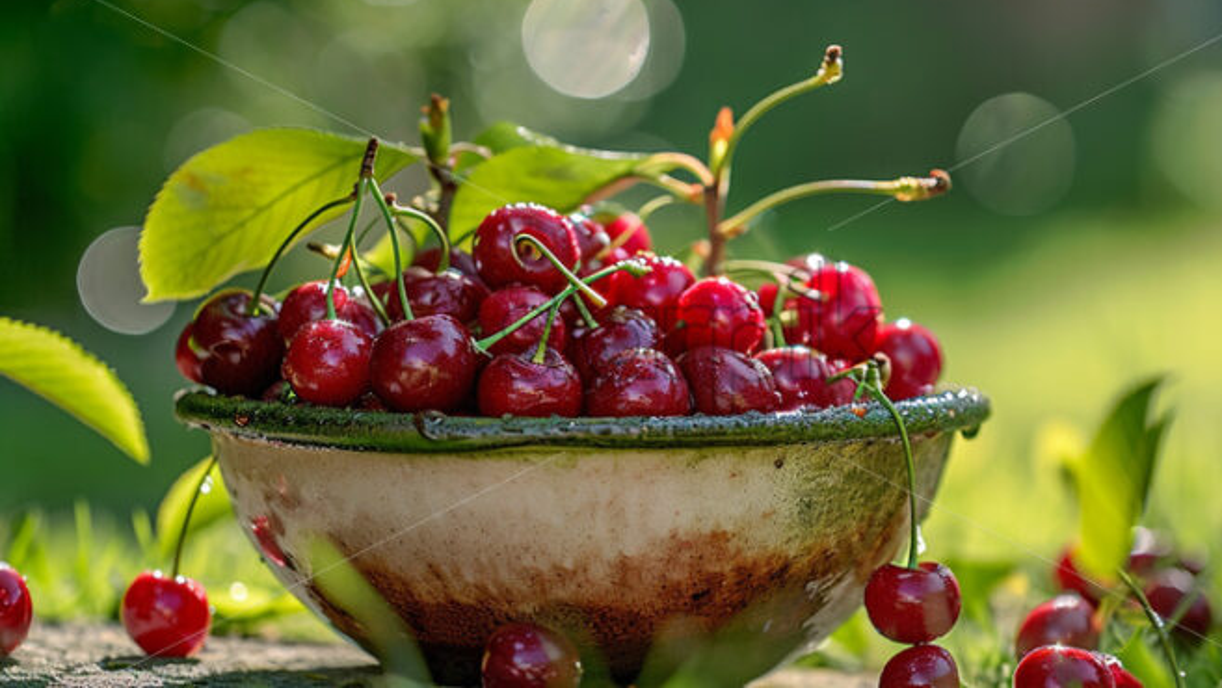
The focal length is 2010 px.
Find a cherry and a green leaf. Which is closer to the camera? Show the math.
Cherry: at (425, 365), depth ~ 43.2 cm
Green leaf: at (246, 205), depth ~ 48.6 cm
Comparison: 43.2 < 48.6
Closer to the camera: cherry
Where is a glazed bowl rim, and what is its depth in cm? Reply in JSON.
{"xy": [566, 432], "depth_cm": 41.8}
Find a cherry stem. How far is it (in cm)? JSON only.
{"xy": [841, 186], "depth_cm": 50.3}
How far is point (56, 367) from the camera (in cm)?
50.9
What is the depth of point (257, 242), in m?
0.490
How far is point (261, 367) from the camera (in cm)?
47.5
